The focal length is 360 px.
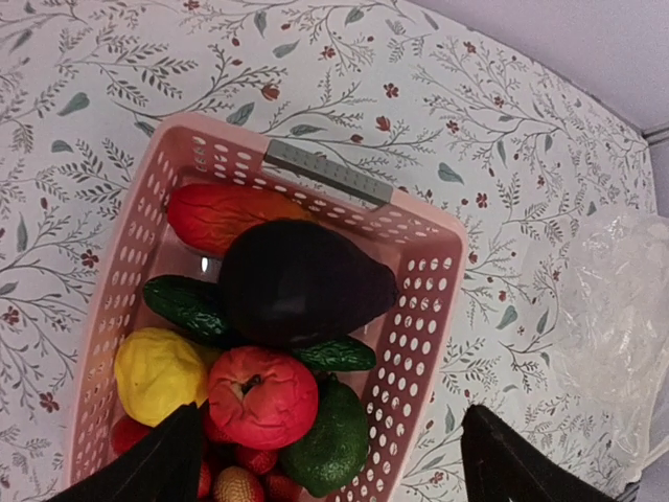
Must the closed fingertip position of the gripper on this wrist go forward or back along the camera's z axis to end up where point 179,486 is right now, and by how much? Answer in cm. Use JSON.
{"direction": "back", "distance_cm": 1.8}

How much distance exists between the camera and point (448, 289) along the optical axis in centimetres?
22.7

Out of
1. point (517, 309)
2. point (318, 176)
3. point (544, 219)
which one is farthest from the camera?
point (544, 219)

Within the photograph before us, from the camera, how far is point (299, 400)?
18.1cm

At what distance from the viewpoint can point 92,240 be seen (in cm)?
23.2

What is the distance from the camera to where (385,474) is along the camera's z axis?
0.686 ft

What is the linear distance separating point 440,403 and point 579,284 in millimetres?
248

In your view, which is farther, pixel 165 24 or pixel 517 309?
pixel 517 309

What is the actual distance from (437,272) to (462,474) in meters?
0.239

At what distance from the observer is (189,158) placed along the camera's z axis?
0.730 ft

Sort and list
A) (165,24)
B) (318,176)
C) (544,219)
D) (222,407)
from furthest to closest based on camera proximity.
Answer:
(544,219) → (165,24) → (318,176) → (222,407)

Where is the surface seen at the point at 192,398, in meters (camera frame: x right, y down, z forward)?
(-0.082, 0.090, 0.187)

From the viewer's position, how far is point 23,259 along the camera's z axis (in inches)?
8.32

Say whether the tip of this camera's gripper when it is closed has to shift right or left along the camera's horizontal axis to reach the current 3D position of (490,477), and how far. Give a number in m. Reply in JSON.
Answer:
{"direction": "right", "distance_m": 0.042}

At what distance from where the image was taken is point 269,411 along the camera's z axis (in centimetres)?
17.1

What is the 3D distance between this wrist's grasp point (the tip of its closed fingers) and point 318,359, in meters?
0.121

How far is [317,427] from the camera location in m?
0.215

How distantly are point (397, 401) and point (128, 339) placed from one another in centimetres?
18.5

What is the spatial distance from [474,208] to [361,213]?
151 mm

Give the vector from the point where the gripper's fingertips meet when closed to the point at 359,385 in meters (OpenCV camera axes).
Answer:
(0.023, 0.063, 0.185)

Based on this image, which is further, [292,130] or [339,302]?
[292,130]

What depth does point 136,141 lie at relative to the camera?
24.8 cm

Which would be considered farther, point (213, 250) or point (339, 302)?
point (213, 250)

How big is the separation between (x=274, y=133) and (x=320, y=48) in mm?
103

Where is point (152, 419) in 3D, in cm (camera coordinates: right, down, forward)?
(-10.7, 10.4, 17.8)

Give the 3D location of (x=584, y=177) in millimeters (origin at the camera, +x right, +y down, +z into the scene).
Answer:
(352, -96, 403)

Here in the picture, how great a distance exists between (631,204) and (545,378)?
1.151 feet
